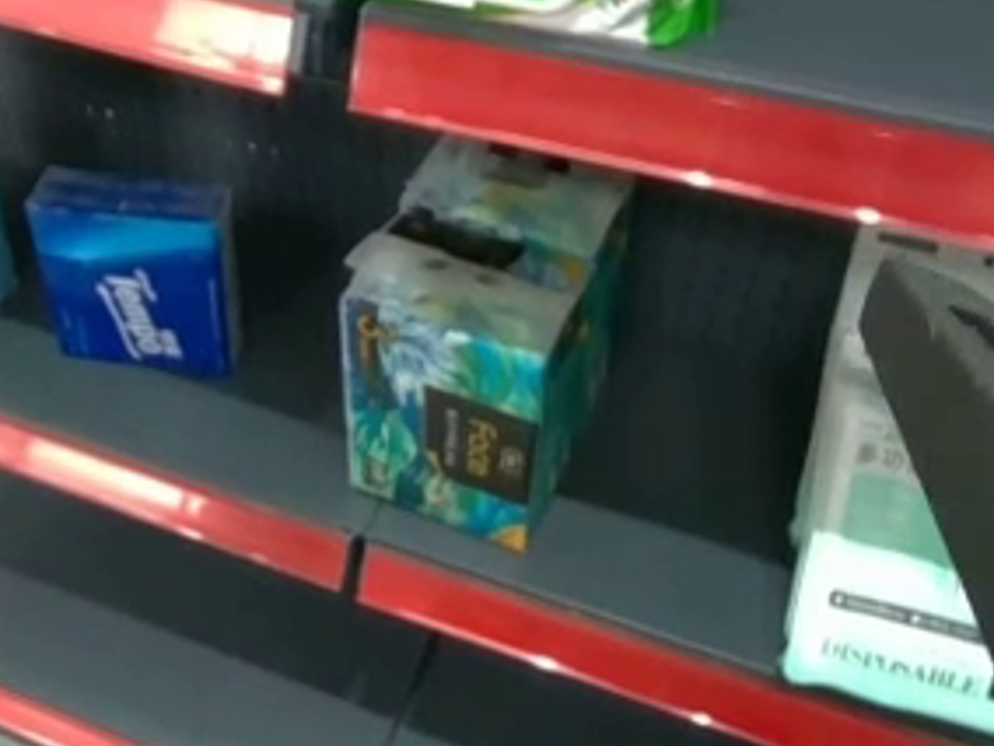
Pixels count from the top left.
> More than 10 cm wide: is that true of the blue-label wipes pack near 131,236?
yes
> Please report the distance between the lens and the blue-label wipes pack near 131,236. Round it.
approx. 80 cm
